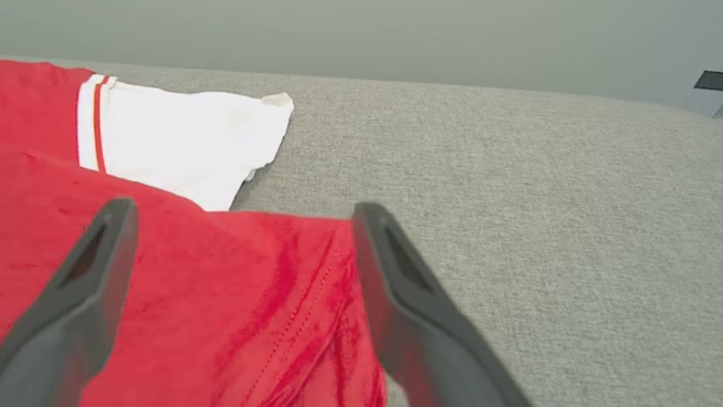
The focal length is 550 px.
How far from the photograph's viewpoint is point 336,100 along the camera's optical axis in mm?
365

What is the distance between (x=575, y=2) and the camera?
21.68 inches

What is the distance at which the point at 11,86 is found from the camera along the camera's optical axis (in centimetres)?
27.2

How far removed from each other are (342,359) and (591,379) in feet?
0.323

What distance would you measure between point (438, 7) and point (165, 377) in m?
0.460

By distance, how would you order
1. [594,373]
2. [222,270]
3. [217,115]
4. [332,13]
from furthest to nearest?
[332,13] > [217,115] > [594,373] > [222,270]

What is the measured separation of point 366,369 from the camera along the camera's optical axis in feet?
0.674

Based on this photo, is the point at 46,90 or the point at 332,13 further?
the point at 332,13

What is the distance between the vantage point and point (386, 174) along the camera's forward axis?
303 millimetres

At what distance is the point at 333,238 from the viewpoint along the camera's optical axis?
9.20 inches

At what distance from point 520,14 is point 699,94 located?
0.690ft

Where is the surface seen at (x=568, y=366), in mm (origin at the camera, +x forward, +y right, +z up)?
(240, 77, -62)

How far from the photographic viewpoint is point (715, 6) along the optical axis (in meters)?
0.561

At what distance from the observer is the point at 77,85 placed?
29.4cm

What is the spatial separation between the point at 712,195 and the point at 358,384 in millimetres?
252

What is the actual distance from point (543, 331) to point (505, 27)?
1.285ft

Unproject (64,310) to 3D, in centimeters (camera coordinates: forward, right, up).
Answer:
(7.3, -4.3, -1.6)

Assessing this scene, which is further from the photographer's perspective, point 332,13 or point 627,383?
point 332,13

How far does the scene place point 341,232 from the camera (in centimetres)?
23.5

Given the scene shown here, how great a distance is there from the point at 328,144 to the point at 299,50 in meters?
0.286

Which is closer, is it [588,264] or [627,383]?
[627,383]

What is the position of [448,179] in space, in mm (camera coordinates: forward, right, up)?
(310, 44, 13)

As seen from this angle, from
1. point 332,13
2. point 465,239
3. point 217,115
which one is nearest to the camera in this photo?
point 465,239
